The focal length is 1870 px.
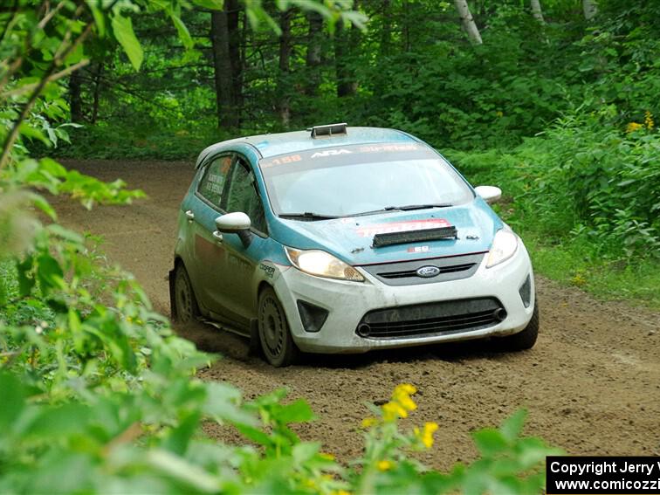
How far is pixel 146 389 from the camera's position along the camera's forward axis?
5.30m

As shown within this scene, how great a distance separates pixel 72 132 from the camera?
51930 millimetres

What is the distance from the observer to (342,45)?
151ft

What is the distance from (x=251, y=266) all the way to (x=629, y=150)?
337 inches

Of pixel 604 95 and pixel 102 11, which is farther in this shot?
pixel 604 95

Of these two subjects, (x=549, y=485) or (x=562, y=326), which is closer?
(x=549, y=485)

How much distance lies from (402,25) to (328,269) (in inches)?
1293

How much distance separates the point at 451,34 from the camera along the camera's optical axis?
4667cm

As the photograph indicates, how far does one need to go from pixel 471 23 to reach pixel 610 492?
34.8 meters

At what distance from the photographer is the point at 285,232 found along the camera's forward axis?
1466 cm

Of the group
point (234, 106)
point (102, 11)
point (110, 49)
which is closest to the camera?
point (102, 11)

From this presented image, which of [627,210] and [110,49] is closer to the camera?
[110,49]

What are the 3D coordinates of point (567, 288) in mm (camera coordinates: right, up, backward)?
(2475, -427, -19454)

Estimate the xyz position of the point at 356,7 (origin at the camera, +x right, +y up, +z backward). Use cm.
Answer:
(68, 610, -4750)

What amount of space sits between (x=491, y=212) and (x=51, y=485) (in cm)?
1275

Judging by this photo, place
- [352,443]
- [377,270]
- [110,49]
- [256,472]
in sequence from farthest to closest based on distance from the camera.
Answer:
[377,270] → [352,443] → [110,49] → [256,472]

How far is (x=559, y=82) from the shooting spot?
35.4 m

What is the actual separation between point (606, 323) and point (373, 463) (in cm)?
1197

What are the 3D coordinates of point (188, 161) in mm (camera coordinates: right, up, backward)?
(-3461, 2087, -45652)

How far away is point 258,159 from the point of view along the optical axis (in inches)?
643

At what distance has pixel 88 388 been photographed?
574 centimetres

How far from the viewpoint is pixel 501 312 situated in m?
14.0

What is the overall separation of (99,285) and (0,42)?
569cm
